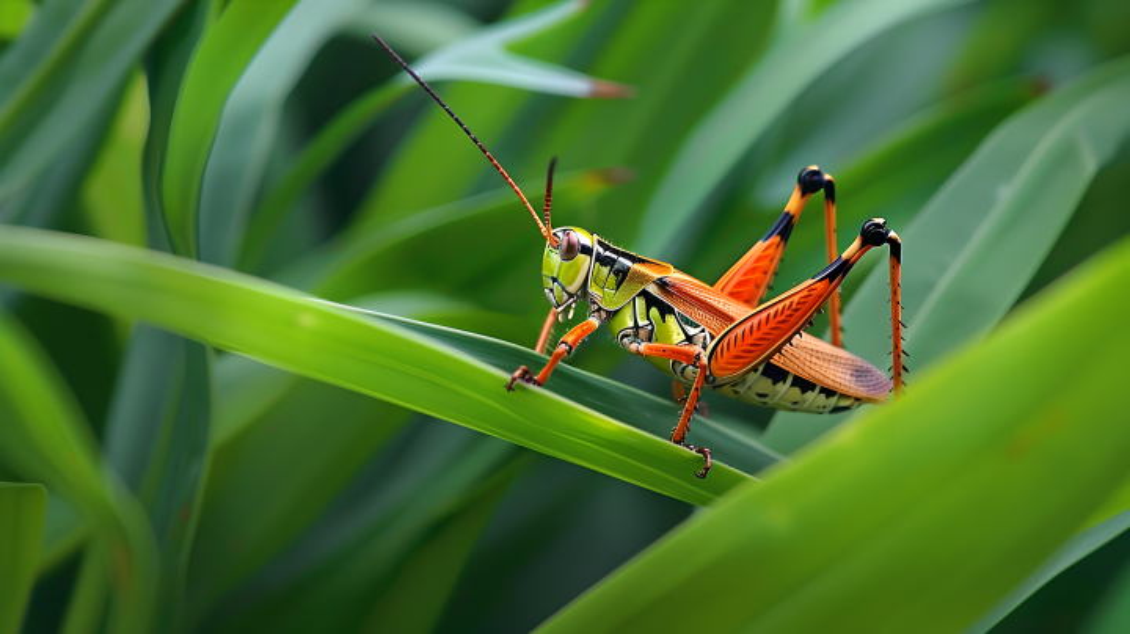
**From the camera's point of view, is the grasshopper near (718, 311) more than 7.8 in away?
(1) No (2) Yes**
(1) No

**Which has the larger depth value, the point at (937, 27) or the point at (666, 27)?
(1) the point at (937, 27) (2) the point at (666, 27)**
(1) the point at (937, 27)

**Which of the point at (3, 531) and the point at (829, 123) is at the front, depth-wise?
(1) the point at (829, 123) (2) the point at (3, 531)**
(2) the point at (3, 531)

